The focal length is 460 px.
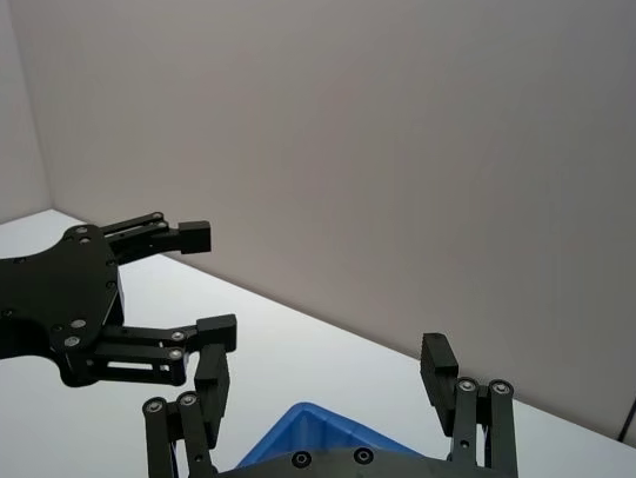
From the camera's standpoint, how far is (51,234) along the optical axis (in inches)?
31.59

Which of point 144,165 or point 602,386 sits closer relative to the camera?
point 602,386

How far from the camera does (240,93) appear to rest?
0.549m

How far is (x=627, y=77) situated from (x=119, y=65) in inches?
23.85

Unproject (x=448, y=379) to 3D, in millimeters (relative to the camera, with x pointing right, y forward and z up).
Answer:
(42, 151, -46)

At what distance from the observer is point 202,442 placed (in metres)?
0.125

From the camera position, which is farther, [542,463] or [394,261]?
[394,261]

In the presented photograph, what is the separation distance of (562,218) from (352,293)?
0.250 metres

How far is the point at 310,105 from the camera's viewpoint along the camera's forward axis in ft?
1.655

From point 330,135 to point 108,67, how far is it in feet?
1.238

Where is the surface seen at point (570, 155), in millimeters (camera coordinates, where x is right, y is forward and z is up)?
(212, 389, 70)

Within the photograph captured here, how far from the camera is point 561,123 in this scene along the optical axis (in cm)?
38.4

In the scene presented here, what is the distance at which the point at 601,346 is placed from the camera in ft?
1.412

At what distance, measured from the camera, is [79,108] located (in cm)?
73.4

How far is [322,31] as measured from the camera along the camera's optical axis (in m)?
0.467

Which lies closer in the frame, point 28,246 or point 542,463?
point 542,463

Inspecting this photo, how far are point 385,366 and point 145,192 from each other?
45.1cm

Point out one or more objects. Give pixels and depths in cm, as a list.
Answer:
- plain grey wall (408, 128): 45.7 cm
